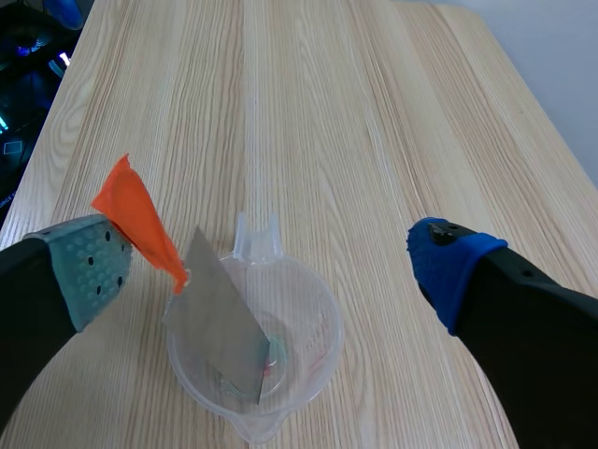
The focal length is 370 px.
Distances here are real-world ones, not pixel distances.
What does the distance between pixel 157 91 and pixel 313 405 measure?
0.37 metres

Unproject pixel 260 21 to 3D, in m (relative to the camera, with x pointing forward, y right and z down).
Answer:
(0.521, -0.064, -0.288)

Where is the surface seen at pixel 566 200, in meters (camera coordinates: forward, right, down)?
(0.406, 0.295, -0.025)

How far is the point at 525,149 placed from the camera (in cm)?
44.5

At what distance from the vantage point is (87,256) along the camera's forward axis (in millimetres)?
98

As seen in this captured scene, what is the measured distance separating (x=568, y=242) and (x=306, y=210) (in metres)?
0.27

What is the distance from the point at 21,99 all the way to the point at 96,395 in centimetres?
98.4

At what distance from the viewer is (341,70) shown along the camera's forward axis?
0.48 m

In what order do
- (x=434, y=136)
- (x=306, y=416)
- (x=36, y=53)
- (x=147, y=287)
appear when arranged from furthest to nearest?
(x=36, y=53) > (x=434, y=136) > (x=147, y=287) > (x=306, y=416)

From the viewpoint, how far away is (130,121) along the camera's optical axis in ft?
1.27

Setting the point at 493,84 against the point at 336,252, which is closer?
the point at 336,252

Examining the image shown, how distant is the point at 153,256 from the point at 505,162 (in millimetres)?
431

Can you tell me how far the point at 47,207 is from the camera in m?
0.32

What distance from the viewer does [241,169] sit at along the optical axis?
37.2cm

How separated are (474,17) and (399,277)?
0.53m

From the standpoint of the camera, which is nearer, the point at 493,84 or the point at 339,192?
the point at 339,192

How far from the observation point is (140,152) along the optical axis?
1.203ft

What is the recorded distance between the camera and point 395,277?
327mm

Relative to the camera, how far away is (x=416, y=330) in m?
0.30

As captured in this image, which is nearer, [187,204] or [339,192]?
[187,204]

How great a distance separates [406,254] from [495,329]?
264 mm

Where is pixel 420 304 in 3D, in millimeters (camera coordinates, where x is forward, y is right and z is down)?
(314, 99, 71)

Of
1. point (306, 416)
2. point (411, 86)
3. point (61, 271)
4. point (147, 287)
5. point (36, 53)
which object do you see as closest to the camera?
point (61, 271)
